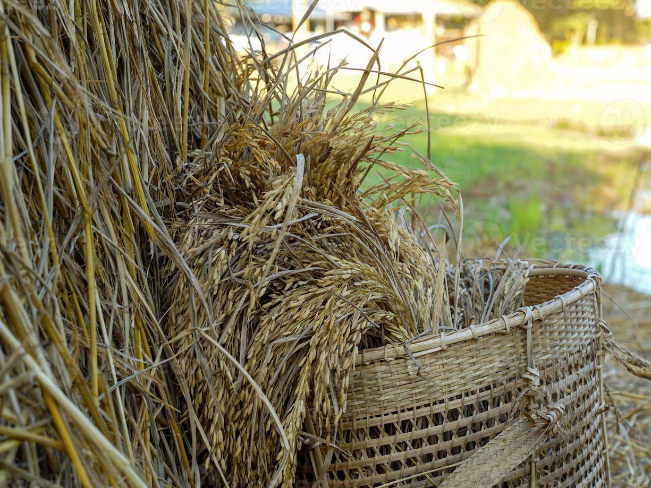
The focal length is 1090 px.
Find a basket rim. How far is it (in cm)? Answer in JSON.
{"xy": [499, 322], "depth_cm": 122.0}
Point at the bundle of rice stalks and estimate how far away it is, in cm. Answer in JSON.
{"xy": [296, 279], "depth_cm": 120.8}
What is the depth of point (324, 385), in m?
1.178
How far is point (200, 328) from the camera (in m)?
1.177
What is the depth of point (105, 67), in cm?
118.7
